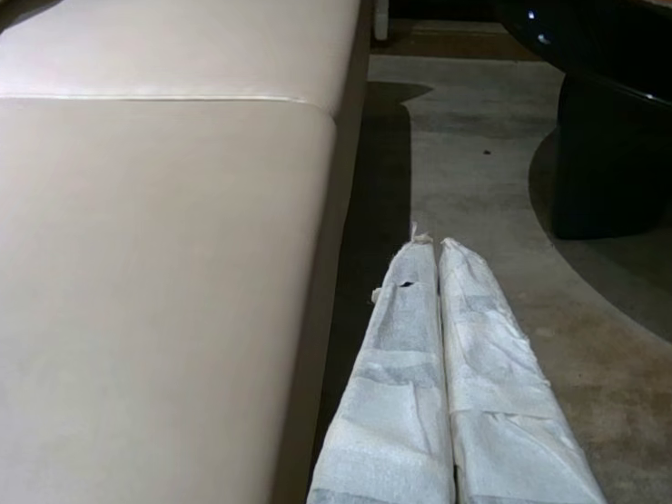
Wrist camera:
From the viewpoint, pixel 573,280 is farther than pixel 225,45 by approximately 9.3 inches.
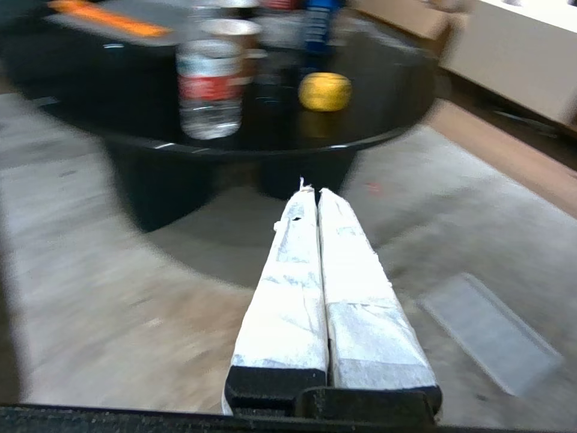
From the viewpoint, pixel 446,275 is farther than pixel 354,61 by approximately 5.4 inches.
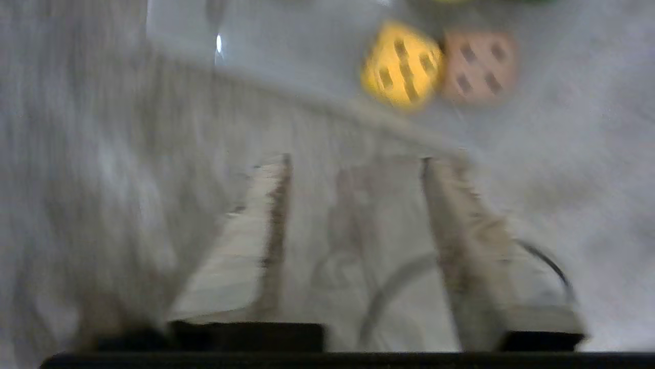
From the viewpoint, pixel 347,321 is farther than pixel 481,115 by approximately 5.0 inches.
